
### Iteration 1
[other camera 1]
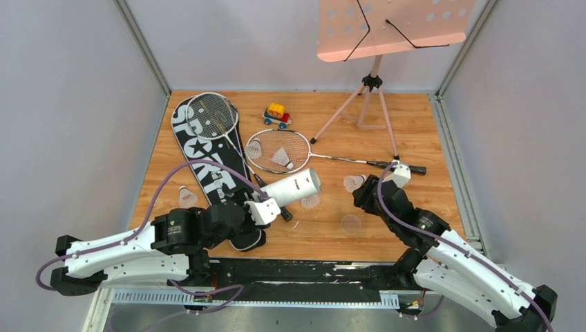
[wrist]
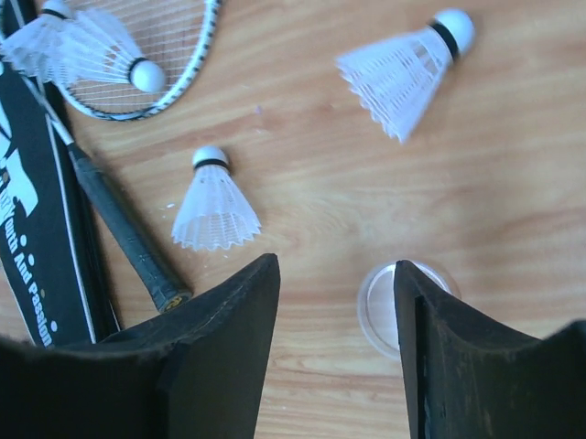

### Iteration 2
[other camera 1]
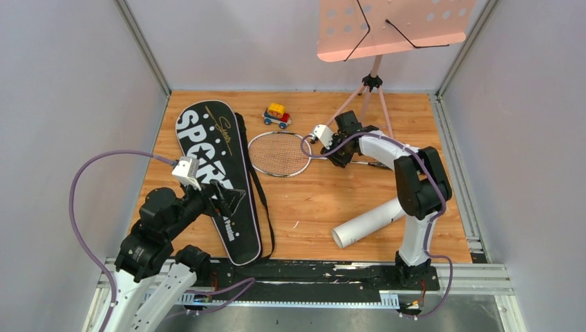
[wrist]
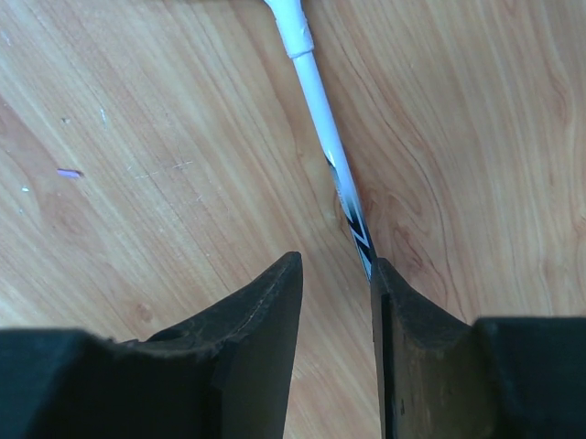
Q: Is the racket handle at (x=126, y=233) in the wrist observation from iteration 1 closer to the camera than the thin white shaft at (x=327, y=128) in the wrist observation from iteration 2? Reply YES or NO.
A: NO

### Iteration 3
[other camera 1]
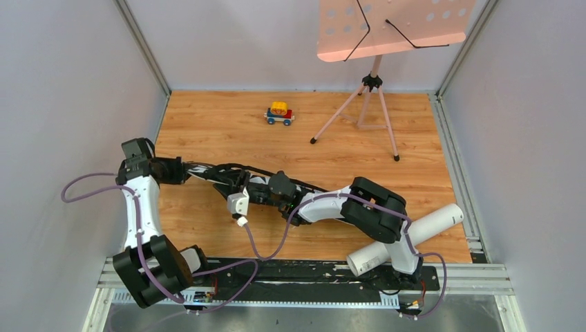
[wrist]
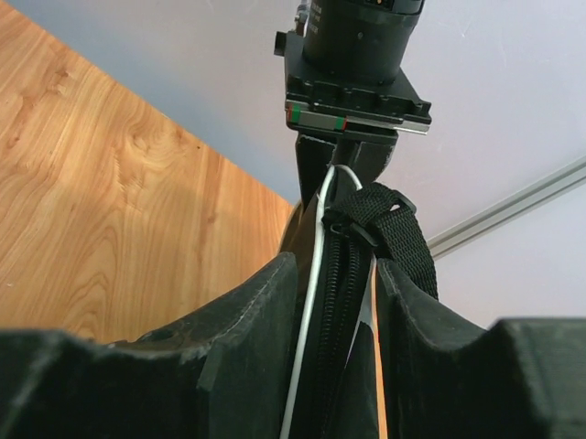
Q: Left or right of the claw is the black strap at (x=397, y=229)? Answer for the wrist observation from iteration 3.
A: right
